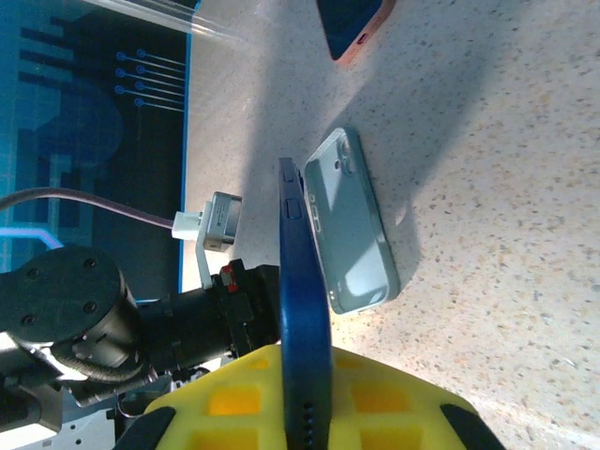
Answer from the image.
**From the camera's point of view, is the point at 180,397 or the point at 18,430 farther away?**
The farther one is the point at 18,430.

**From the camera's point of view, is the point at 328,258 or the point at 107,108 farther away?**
The farther one is the point at 107,108.

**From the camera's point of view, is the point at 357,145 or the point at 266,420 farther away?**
The farther one is the point at 357,145.

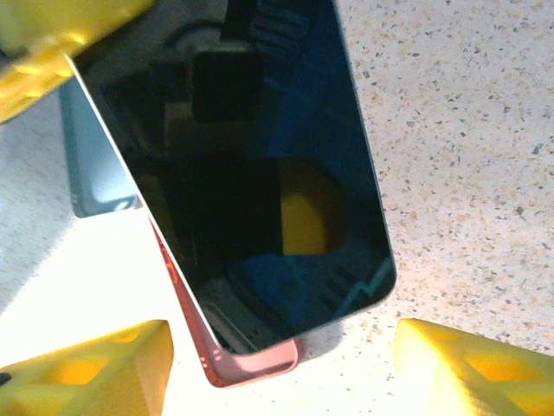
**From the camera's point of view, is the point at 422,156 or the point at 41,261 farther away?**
The farther one is the point at 41,261.

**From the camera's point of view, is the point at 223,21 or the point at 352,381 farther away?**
The farther one is the point at 352,381.

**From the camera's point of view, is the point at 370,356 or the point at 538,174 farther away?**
The farther one is the point at 370,356.

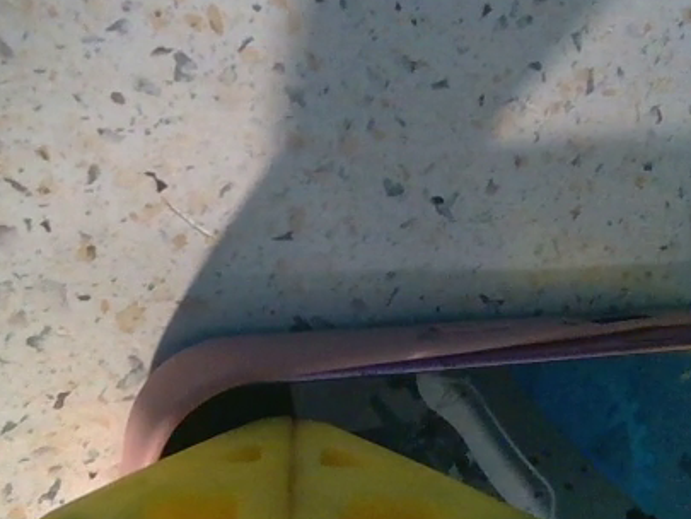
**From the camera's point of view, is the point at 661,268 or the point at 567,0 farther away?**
The farther one is the point at 661,268.

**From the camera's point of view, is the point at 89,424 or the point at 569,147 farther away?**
The farther one is the point at 569,147.

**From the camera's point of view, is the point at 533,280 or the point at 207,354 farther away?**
The farther one is the point at 533,280.

